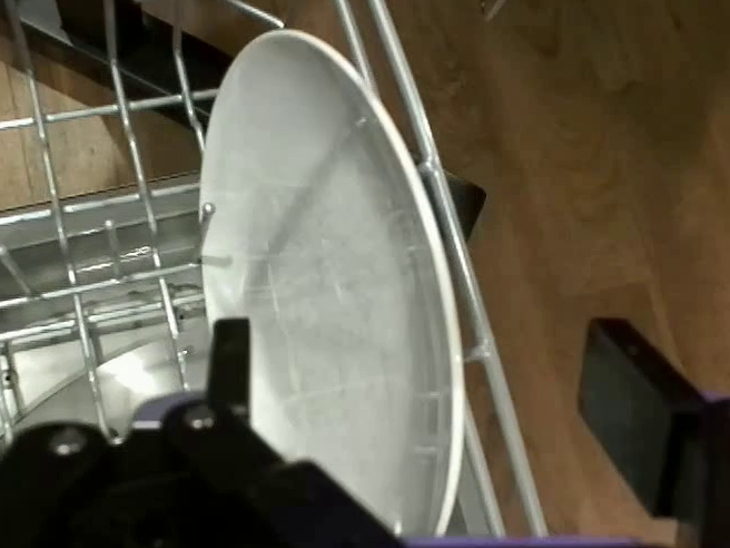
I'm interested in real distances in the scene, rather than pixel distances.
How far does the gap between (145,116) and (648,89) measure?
680 millimetres

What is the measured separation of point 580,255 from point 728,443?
3.324ft

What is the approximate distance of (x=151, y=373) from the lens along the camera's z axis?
392 millimetres

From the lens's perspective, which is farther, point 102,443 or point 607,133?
point 607,133

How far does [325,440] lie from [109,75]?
2.702ft

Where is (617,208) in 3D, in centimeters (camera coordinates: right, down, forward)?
(32.9, -8.6, 112.5)

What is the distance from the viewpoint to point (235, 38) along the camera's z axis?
3.358 ft

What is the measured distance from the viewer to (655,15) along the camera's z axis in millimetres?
1192

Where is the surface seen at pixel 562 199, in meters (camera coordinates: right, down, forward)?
(0.256, -0.097, 1.110)

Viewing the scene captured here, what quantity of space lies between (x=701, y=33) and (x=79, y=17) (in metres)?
0.846

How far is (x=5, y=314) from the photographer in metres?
0.380

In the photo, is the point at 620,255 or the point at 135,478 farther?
the point at 620,255

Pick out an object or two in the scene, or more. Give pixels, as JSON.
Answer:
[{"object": "white plate", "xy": [333, 272]}]

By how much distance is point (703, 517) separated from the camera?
9.6 cm

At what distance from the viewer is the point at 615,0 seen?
3.883 feet

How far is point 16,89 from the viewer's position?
0.982m

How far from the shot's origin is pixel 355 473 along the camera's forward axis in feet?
0.749

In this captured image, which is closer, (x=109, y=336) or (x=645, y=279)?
(x=109, y=336)
